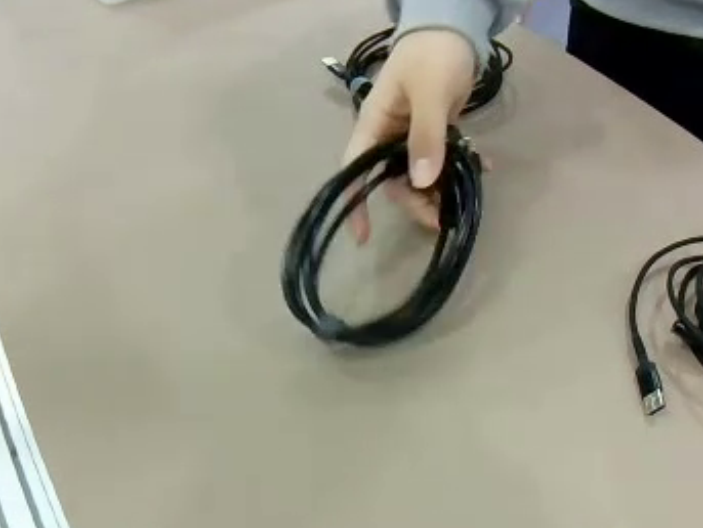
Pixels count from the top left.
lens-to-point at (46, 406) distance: 451 millimetres
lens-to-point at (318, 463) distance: 414 millimetres
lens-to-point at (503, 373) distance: 453 millimetres
